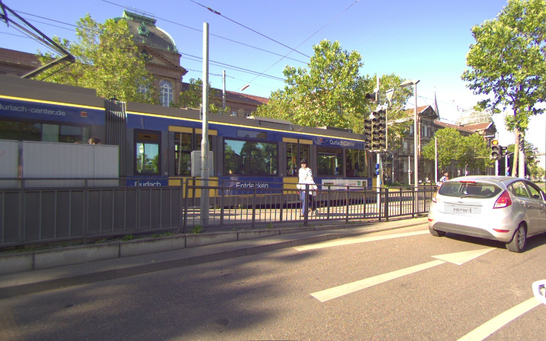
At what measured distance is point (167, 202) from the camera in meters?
4.83

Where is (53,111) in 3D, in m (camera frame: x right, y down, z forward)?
(-5.39, -1.43, 6.81)

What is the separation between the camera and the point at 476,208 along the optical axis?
18.2 feet

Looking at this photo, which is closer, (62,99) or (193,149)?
(193,149)

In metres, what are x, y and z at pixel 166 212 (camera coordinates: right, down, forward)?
(-1.85, 0.66, 4.79)

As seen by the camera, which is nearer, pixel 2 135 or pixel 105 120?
pixel 2 135

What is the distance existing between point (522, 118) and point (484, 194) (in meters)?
14.6

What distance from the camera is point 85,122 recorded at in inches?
285

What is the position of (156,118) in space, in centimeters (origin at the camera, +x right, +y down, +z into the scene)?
(-345, -151, 815)

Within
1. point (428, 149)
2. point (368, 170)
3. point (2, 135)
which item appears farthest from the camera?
point (428, 149)

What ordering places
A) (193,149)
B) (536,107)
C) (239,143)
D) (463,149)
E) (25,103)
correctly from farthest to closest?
(463,149)
(536,107)
(239,143)
(25,103)
(193,149)

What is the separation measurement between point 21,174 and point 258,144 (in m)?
9.40

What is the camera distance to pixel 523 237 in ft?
21.1

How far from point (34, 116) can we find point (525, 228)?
11010 millimetres

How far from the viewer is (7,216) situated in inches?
144

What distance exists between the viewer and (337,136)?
12550mm

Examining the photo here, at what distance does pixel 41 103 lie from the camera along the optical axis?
6668 millimetres

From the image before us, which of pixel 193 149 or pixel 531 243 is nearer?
pixel 193 149

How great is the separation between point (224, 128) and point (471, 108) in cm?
1796

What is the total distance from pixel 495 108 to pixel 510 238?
16957mm

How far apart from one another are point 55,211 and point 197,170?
2.31 meters

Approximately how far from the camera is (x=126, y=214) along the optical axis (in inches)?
174

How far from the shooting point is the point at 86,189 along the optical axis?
4.13m
